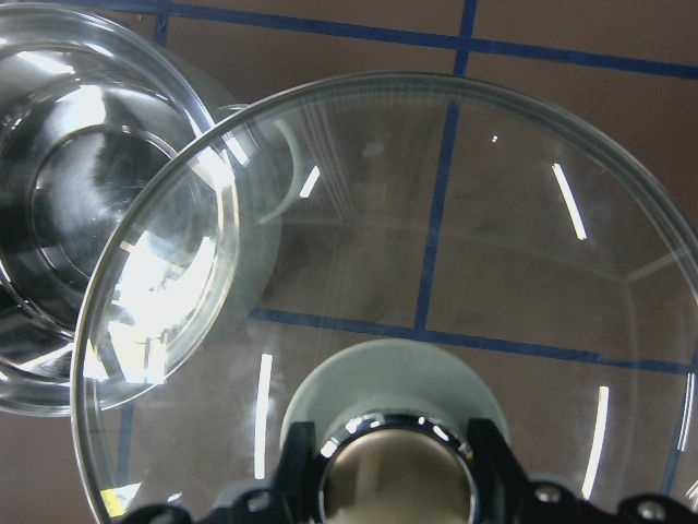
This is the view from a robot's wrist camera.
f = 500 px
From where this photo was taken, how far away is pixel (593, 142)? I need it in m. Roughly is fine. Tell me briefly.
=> Its depth is about 0.20 m.
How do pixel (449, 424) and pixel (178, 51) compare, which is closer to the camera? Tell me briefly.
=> That would be pixel (449, 424).
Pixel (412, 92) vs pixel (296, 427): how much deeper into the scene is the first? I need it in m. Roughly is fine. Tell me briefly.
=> 0.06 m more distance.
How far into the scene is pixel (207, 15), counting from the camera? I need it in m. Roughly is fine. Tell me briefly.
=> 0.40 m, roughly.
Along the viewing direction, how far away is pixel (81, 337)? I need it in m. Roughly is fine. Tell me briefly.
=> That's 0.20 m.
